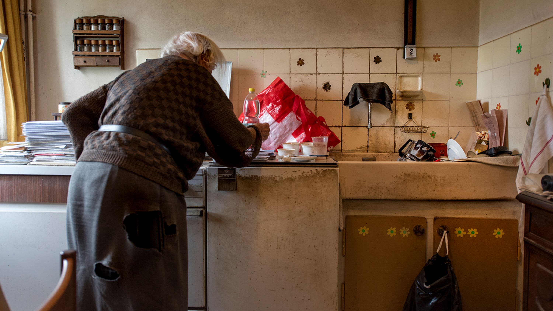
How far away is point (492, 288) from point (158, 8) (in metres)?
2.87

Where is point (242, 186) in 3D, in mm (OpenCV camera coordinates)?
(-166, 154, 1613)

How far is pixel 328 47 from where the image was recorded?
245cm

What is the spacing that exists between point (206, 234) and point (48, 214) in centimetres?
81

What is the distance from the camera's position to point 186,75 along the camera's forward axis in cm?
121

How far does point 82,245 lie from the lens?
42.5 inches

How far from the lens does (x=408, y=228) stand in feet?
5.91

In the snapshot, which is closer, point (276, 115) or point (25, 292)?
point (25, 292)

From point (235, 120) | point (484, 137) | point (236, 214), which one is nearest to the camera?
point (235, 120)

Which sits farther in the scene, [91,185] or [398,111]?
[398,111]

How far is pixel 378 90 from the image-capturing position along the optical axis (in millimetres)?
2303

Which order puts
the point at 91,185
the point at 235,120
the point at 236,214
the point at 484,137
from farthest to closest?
the point at 484,137 > the point at 236,214 > the point at 235,120 > the point at 91,185

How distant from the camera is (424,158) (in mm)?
2039

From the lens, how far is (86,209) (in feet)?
3.46

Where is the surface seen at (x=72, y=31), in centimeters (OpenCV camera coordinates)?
(-156, -95, 251)

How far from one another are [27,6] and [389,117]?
9.52ft

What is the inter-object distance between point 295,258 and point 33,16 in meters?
2.72

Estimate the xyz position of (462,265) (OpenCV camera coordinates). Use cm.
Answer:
(102, 60, 179)

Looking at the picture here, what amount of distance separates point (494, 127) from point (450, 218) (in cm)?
81

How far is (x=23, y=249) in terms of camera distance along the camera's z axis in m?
1.67

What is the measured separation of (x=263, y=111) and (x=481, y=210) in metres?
1.47

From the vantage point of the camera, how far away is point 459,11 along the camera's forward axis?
2.38 m
